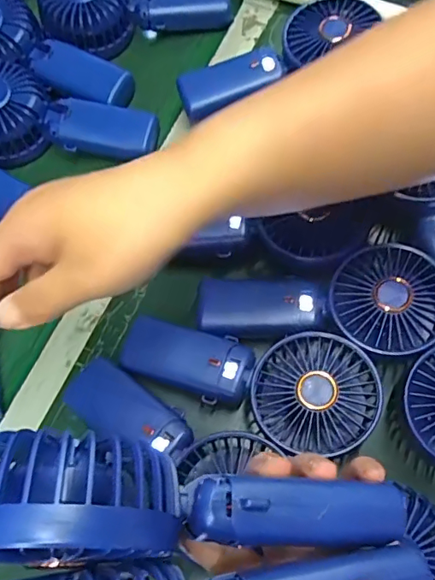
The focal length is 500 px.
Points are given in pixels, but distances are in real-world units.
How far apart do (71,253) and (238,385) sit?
0.539ft

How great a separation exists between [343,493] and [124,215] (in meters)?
0.155

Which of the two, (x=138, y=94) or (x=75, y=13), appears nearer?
(x=75, y=13)

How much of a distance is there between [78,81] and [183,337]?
0.906ft

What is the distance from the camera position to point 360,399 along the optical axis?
35.7 centimetres

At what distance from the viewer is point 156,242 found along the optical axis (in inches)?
9.35

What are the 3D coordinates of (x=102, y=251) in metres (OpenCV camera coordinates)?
(-0.051, -0.015, 0.233)

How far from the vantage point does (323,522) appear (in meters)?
0.192

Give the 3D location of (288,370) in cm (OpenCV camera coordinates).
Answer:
(5.4, 6.3, 37.4)

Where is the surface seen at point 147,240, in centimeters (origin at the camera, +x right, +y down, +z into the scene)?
(-3.1, -2.0, 23.6)

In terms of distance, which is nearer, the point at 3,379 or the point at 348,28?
the point at 3,379

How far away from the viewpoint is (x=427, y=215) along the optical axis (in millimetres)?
401

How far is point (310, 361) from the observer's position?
37.3cm

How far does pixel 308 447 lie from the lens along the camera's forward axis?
13.91 inches

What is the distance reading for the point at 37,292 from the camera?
0.244 meters

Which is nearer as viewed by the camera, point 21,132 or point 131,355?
point 131,355

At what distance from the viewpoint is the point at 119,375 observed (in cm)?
35.7

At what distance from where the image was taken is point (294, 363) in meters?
0.374

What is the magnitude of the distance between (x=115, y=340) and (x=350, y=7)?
1.155 feet

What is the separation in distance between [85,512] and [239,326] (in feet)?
0.766

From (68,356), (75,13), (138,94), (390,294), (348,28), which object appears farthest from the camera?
(138,94)

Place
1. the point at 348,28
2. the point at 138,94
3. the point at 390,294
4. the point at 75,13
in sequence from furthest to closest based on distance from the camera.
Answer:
the point at 138,94 → the point at 75,13 → the point at 348,28 → the point at 390,294

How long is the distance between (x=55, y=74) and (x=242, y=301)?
0.288 meters
